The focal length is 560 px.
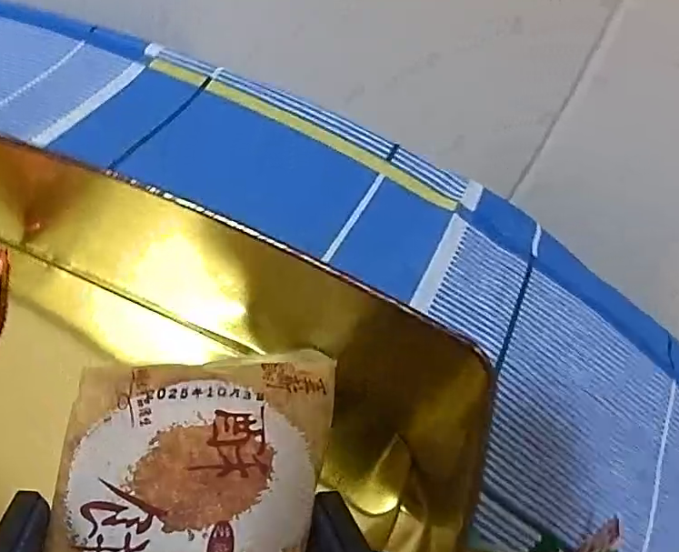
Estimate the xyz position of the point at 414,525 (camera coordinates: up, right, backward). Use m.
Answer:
(-0.068, 0.024, -0.147)

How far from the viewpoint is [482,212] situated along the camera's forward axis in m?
0.251

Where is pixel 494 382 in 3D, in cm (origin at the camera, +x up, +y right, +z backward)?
(-2.4, 3.9, -13.3)

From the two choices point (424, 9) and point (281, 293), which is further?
point (424, 9)

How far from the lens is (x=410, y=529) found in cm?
14.7

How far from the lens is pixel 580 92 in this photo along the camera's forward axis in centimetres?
24.7

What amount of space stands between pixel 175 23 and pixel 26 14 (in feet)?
0.304

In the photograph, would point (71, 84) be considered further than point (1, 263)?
Yes

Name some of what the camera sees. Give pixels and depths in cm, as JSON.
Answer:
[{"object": "beige round-cake packet", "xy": [188, 492], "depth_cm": 10.3}, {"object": "gold tin tray", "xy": [188, 300], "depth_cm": 16.5}]

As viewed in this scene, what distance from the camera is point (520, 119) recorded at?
27.1 cm

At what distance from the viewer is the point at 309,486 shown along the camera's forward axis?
10.8 centimetres

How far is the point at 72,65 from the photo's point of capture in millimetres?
253

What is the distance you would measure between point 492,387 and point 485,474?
0.062 m

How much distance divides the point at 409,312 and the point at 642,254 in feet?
0.703

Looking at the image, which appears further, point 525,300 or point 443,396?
point 525,300

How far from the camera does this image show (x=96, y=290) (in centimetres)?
17.4

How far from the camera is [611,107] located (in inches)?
9.61

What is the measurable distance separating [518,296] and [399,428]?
9.5 cm
